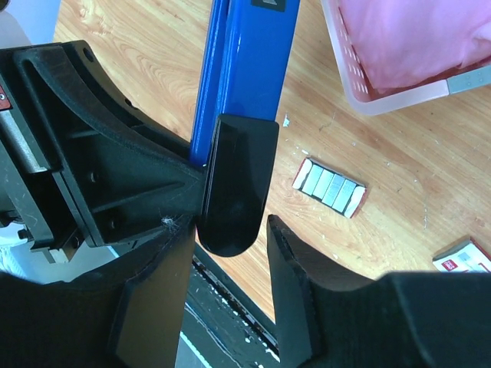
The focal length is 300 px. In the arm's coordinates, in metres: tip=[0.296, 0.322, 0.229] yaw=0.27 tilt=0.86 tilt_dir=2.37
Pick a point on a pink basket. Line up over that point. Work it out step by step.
Pink basket: pixel (358, 91)
Going straight down, the gripper lands at: (230, 221)
Error right in the picture ≈ 0.032 m
Error up in the picture ≈ 0.079 m
Picture right, in the arm's axes = (cos(yaw), sin(yaw)) = (cos(0.27), sin(0.27)) = (0.964, 0.267)
Picture up, in the arm's axes = (-sin(yaw), cos(yaw)) = (-0.267, 0.964)
Move = error right × picture right + error up × picture up = 0.032 × (0.964, 0.267) + 0.079 × (-0.267, 0.964) = (0.010, 0.085) m
Target = tip + move = (0.296, 0.322) + (0.010, 0.085) = (0.306, 0.407) m
Distance to move = √(0.010² + 0.085²) = 0.086 m
Already lined up (within 0.02 m)? 0.086 ≥ 0.02, so no
